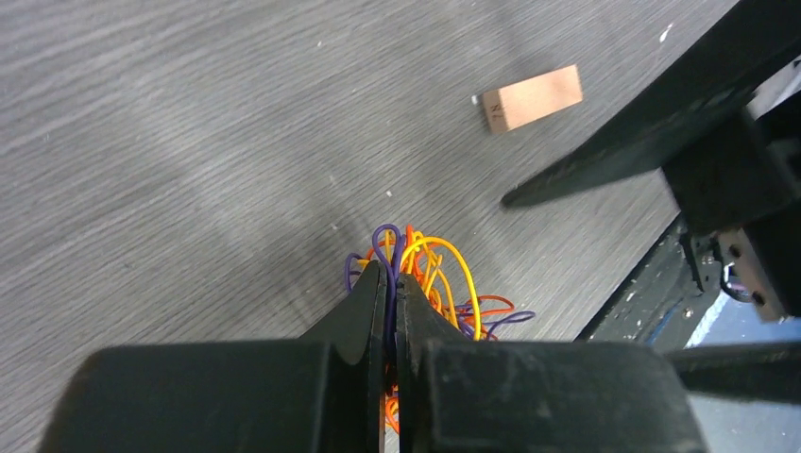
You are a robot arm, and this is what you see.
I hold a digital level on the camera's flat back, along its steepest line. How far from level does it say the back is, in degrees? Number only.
32
